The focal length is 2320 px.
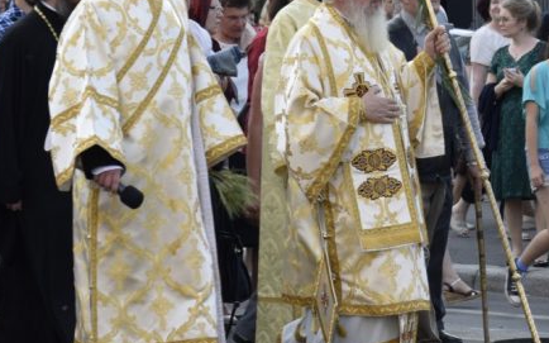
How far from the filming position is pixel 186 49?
959 cm

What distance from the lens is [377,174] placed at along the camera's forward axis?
9.85 meters

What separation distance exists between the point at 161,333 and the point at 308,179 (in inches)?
40.5

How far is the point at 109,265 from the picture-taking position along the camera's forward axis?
930 centimetres

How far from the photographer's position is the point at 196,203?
940 centimetres

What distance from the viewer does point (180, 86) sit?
9473mm

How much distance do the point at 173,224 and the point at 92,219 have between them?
1.08 feet

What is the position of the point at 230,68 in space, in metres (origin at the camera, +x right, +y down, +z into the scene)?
(-0.23, -0.54, 12.29)

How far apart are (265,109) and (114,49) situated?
1636mm

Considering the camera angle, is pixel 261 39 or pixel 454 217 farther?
pixel 454 217

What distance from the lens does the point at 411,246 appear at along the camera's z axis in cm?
985

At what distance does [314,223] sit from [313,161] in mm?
371

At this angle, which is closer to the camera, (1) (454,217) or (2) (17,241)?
(2) (17,241)

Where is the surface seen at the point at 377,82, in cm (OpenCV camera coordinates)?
(44, -38, 994)

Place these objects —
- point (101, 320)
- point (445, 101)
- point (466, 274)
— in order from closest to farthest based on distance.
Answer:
point (101, 320)
point (445, 101)
point (466, 274)

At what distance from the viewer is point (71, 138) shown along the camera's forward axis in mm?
9152

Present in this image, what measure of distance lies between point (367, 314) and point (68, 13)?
2.13m

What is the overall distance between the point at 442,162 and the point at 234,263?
115 centimetres

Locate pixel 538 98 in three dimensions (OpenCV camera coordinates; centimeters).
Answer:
(163, -45, 1425)

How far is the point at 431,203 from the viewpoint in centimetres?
1163

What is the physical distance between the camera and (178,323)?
30.4ft

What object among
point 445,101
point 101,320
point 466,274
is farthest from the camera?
point 466,274
